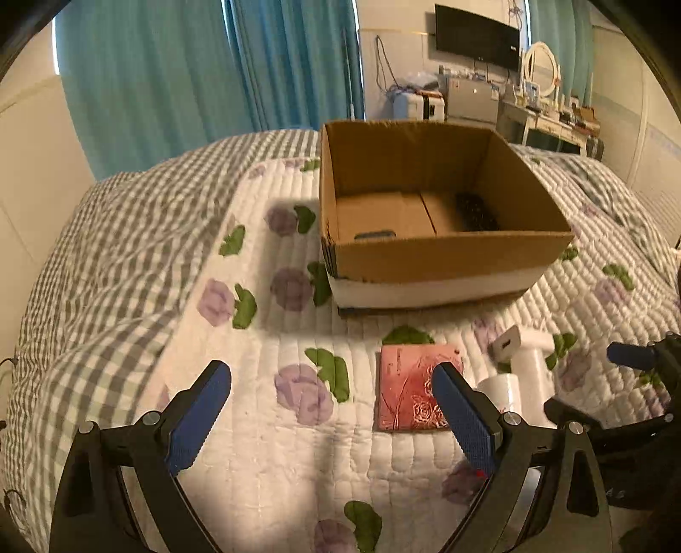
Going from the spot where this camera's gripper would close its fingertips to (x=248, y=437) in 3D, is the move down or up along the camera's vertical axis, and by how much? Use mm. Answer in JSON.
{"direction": "down", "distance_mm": 49}

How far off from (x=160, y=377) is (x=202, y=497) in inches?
3.01

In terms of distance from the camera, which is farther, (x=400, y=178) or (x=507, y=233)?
(x=400, y=178)

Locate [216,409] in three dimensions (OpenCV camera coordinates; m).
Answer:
(-0.046, 0.047, 0.090)

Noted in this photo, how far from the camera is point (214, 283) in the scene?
21.3cm

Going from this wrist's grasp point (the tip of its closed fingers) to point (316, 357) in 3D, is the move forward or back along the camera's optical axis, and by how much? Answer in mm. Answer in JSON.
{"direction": "forward", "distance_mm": 66}

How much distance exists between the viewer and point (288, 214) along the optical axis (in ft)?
1.025

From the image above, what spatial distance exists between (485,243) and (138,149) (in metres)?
1.217

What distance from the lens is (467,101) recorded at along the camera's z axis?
1216mm

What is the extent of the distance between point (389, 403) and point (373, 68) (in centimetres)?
216.6

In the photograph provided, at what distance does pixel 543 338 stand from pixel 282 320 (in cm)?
24.1

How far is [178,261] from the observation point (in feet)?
0.709

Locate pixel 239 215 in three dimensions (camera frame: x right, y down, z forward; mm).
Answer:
(-110, -91, 291)

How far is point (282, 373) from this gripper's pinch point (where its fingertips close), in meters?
0.059

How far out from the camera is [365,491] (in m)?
0.140

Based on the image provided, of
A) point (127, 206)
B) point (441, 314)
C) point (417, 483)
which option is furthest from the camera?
point (127, 206)

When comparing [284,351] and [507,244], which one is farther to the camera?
[284,351]

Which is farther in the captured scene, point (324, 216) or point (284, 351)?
point (284, 351)

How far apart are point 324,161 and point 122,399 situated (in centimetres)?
22.5

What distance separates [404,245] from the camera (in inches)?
6.18

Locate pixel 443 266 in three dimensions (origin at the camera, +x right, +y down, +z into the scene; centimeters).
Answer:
(8.0, -1.8, 17.4)

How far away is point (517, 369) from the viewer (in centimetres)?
16.9

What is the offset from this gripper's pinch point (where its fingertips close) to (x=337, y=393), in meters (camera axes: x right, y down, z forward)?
(0.004, 0.039, 0.049)

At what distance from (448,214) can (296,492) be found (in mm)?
330

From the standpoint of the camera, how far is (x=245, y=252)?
0.878 feet

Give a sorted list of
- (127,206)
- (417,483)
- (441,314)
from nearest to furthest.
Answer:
(417,483) < (441,314) < (127,206)

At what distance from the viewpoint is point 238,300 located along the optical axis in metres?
0.225
